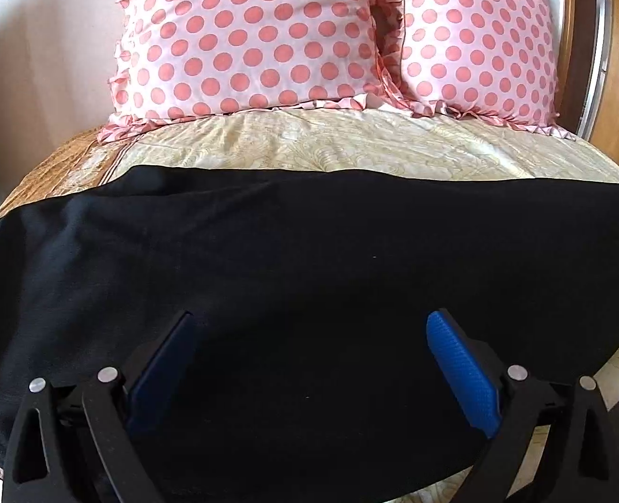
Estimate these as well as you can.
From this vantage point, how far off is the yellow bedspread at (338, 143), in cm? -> 30.1 cm
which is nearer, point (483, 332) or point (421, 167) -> point (483, 332)
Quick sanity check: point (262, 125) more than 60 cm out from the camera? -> no
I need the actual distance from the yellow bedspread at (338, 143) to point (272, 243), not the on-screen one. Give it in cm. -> 17.8 cm
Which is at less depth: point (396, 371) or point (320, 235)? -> point (396, 371)
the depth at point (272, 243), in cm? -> 17.5 cm
